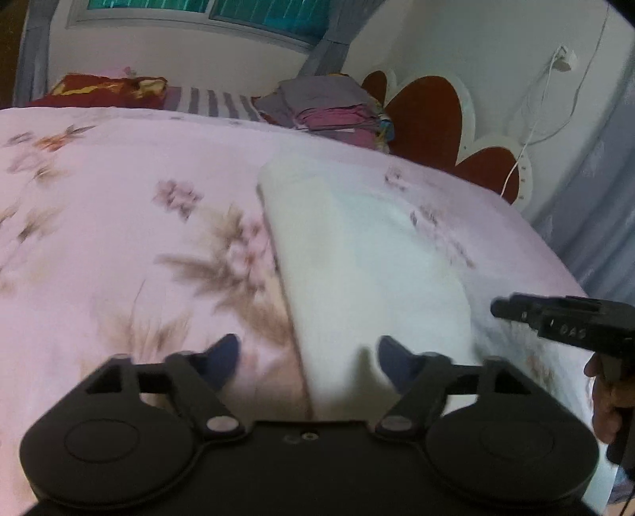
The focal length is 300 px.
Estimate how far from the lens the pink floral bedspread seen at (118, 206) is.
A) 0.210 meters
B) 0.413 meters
A
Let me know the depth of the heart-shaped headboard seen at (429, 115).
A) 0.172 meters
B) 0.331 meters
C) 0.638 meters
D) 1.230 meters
D
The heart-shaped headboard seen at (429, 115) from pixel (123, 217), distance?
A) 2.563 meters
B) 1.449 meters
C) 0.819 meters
B
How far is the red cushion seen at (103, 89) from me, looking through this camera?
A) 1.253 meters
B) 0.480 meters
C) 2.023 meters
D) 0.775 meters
D
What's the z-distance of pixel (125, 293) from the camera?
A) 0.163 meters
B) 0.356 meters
A
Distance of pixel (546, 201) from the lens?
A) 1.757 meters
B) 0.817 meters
B
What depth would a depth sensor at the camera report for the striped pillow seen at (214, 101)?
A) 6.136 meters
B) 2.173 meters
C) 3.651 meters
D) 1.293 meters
D
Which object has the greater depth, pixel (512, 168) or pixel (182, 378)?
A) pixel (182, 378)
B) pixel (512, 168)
B
